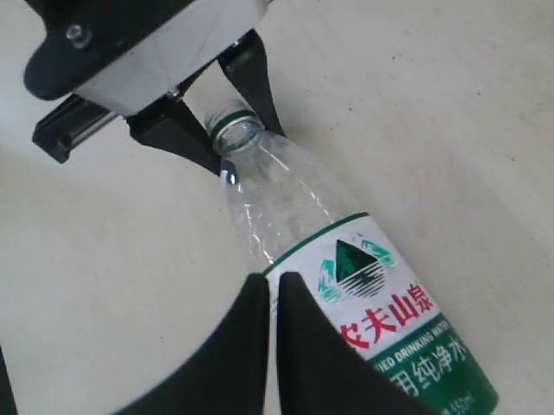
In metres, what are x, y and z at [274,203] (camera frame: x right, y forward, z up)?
(-0.001, 0.205, -0.007)

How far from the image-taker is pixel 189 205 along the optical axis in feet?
0.94

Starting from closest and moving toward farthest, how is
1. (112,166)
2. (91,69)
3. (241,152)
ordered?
(91,69) → (241,152) → (112,166)

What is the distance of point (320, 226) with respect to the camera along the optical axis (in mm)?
185

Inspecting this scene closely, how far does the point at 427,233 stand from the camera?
22.6 cm

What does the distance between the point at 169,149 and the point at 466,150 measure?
0.15 metres

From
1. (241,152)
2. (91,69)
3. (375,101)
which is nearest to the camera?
(91,69)

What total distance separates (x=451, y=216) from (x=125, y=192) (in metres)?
0.22

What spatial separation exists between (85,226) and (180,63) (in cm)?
21.8

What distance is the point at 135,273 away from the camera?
0.948ft

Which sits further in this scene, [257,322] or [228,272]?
[228,272]

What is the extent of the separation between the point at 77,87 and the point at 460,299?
19.3 centimetres

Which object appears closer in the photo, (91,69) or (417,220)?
(91,69)

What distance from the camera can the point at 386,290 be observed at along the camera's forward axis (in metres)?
0.17

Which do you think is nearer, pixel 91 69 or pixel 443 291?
pixel 91 69

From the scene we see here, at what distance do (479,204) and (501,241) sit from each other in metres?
0.02

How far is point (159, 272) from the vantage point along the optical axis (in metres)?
0.28

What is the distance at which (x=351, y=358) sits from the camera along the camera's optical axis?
3.00 inches

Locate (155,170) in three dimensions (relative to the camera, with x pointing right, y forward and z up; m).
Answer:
(-0.085, 0.301, 0.013)

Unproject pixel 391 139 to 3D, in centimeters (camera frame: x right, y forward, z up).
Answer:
(6.6, 24.4, 2.8)

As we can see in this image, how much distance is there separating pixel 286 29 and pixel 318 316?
0.23 m

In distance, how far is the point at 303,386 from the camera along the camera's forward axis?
6.6 centimetres

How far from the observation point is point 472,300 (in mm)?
211
